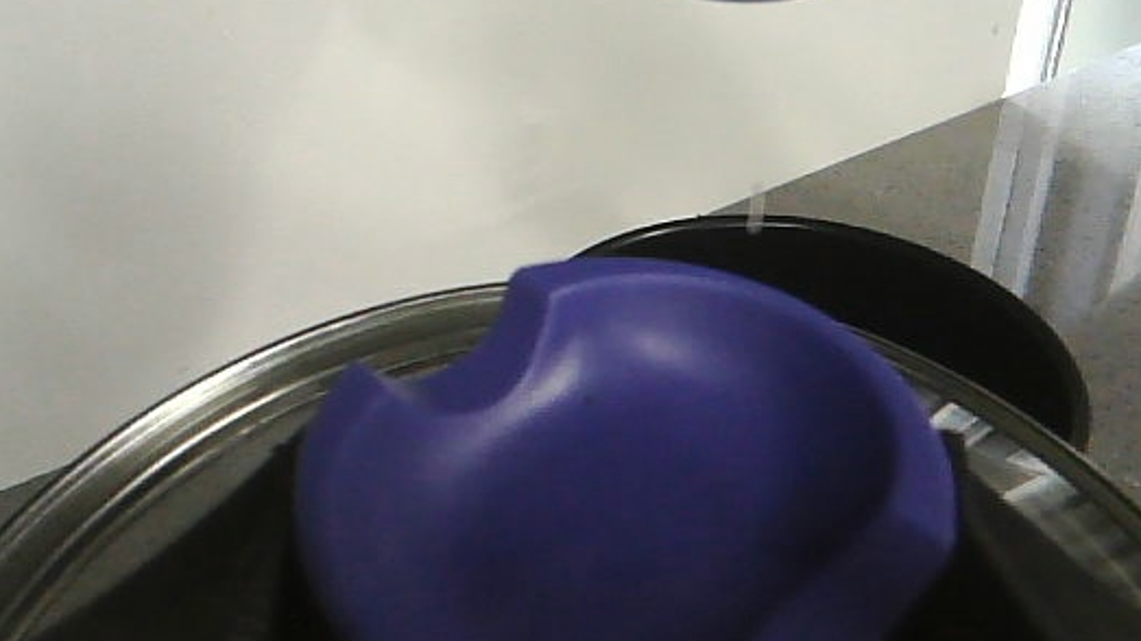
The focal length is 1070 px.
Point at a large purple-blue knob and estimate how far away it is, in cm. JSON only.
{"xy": [638, 530], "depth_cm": 10.4}
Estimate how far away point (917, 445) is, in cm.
10.1
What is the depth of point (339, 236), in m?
0.51
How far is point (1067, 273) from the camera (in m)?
0.64
